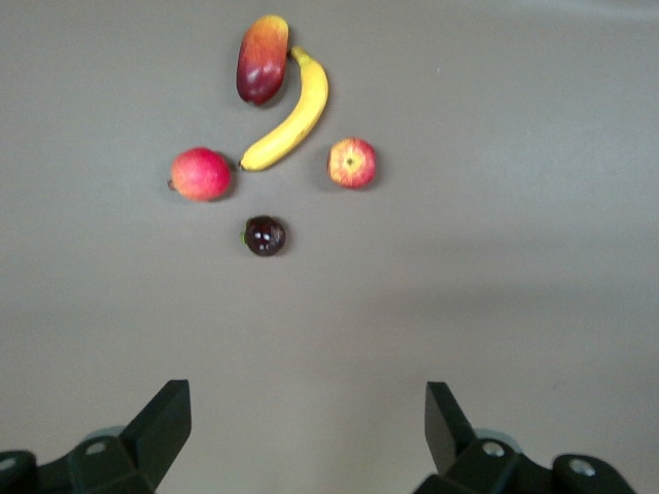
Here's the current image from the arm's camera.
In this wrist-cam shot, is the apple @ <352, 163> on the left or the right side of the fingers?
Confirmed: right.
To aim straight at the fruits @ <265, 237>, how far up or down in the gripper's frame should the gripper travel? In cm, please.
4.7 centimeters up relative to the gripper axis.
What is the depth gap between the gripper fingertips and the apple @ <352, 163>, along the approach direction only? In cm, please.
I'd say 39.0 centimeters.
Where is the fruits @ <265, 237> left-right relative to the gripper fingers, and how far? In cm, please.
About 8.6 centimeters to the left.
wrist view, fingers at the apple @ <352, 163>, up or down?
Shift up.
